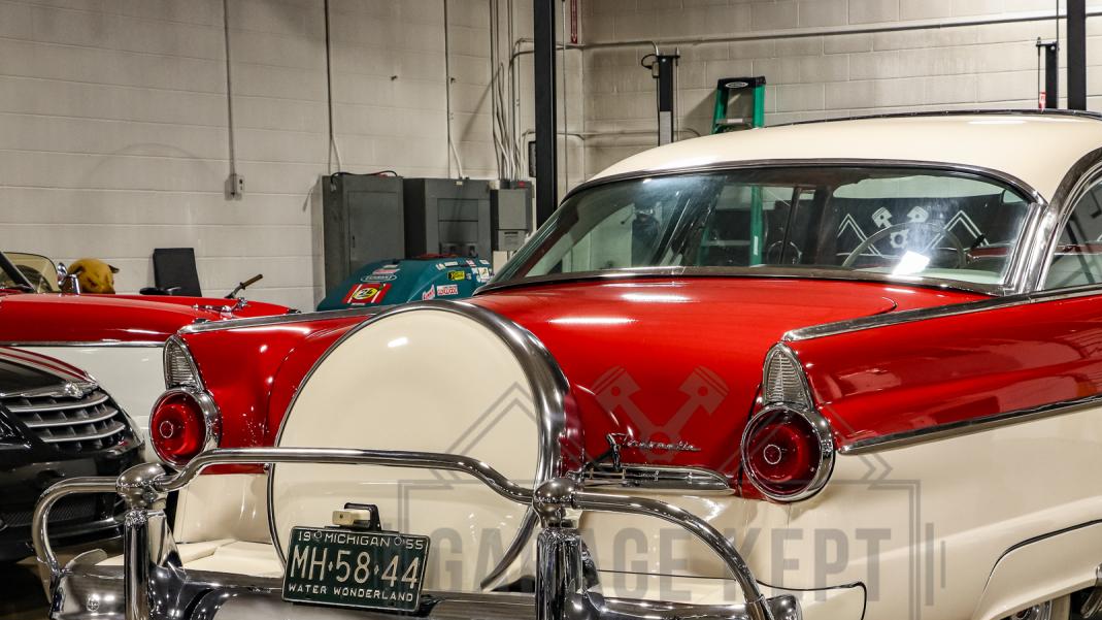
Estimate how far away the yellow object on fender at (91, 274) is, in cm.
1021.9
